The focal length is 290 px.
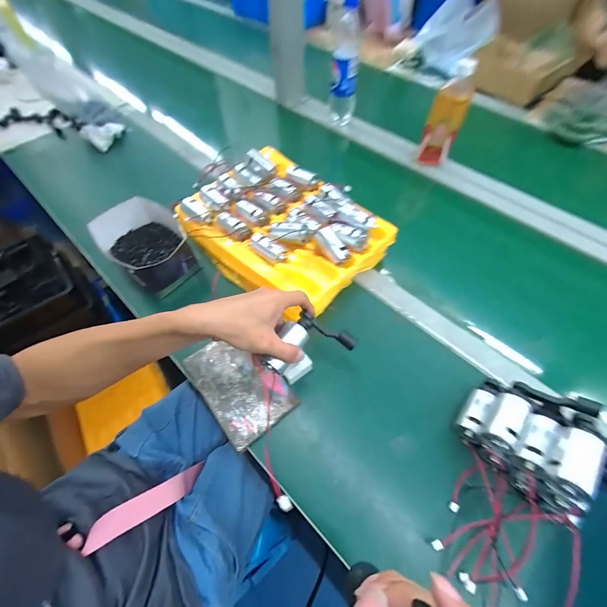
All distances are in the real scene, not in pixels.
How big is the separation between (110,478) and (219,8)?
1.57 m

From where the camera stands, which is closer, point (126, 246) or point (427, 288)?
point (126, 246)

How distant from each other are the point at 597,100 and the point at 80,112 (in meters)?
1.22

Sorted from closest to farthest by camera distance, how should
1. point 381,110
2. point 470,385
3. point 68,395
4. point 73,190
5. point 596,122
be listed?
point 68,395, point 470,385, point 596,122, point 73,190, point 381,110

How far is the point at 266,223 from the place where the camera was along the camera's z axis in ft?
1.63

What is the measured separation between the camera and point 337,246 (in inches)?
17.11

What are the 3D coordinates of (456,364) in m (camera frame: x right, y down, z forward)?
(0.221, 0.088, 0.415)

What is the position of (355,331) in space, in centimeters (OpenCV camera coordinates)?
(8.2, 4.4, 45.4)

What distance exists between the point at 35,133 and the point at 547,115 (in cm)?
131.5

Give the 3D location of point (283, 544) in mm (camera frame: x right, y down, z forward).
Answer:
(-52, 639, 758)

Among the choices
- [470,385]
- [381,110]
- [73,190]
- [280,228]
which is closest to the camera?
[470,385]

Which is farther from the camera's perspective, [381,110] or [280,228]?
[381,110]

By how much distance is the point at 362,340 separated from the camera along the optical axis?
17.77 inches

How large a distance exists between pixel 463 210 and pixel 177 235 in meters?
0.61

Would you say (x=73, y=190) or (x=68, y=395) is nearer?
(x=68, y=395)

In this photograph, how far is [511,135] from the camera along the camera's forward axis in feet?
2.59

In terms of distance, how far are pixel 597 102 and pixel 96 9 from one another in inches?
65.99

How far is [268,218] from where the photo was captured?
0.50 m

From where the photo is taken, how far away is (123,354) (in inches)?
11.51

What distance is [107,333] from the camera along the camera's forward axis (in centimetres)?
30.0

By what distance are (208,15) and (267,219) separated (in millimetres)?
1224

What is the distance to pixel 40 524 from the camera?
296 millimetres

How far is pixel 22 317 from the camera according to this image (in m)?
0.68
